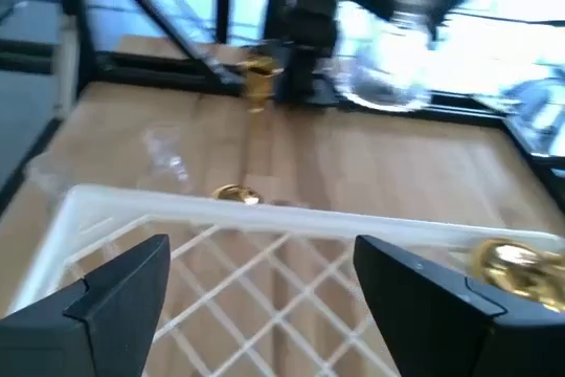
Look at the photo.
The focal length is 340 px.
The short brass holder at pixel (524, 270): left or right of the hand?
right

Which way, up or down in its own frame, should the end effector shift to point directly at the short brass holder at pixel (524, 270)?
down

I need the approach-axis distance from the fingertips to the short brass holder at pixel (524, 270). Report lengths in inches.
3.4

